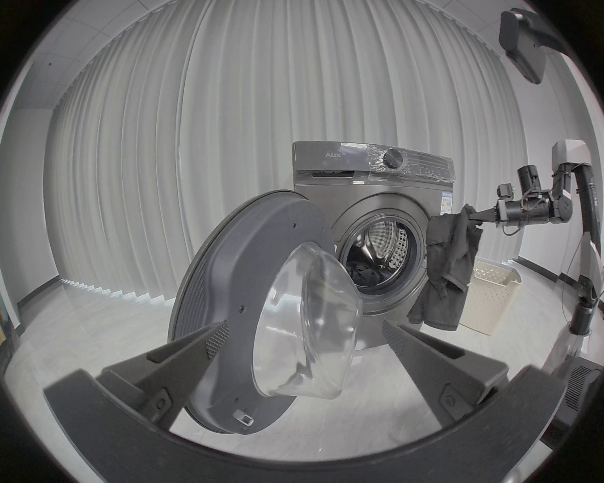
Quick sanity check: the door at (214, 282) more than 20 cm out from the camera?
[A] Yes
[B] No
[B] No
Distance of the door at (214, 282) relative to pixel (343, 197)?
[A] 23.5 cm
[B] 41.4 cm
[B] 41.4 cm
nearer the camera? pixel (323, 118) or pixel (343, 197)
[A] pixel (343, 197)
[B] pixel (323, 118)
[A] pixel (343, 197)
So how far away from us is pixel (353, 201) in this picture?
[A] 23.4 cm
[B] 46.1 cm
[B] 46.1 cm
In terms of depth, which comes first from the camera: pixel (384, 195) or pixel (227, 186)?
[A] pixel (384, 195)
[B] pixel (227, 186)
[A] pixel (384, 195)
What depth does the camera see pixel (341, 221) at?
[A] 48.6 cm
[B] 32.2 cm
[A] 48.6 cm
